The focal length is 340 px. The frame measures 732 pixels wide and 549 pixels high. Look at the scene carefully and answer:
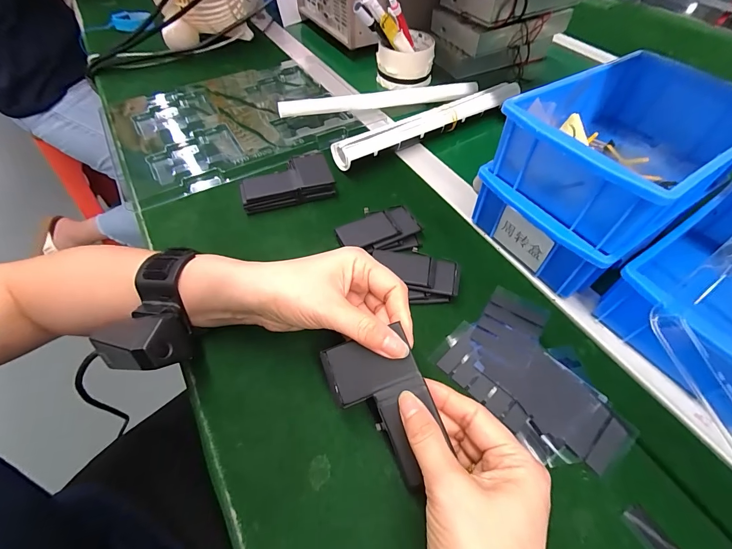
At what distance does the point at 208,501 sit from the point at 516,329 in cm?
43.5

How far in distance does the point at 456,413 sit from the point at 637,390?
0.538 ft

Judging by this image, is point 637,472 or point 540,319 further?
point 540,319

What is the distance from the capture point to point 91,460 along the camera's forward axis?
1.463 ft

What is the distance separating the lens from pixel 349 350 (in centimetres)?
22.8

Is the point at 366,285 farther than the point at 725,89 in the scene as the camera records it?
No

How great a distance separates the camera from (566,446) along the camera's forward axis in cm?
23.8

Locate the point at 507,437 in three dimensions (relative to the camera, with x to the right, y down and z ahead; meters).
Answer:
(0.078, 0.090, 0.189)

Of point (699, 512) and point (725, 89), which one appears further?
point (725, 89)

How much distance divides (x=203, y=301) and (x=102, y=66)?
1.845 ft

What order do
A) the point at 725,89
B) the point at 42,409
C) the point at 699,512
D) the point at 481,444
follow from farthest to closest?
the point at 42,409 → the point at 725,89 → the point at 699,512 → the point at 481,444

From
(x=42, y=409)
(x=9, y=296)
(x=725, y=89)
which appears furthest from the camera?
(x=42, y=409)

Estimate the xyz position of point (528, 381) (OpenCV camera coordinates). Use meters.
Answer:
(0.124, 0.081, 0.261)

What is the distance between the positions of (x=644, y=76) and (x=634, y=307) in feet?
0.787

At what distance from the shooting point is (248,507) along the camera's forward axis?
21.6cm

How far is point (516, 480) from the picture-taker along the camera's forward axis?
0.170 meters

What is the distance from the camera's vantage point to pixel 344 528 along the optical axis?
21.0 centimetres

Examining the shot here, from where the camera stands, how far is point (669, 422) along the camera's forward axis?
250 millimetres

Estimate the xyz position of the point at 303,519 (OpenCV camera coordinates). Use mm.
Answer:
(-38, 150, 212)

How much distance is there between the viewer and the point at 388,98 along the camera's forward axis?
47.5cm

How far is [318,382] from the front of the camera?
266mm

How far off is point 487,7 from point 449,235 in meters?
0.396

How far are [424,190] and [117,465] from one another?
52.8cm
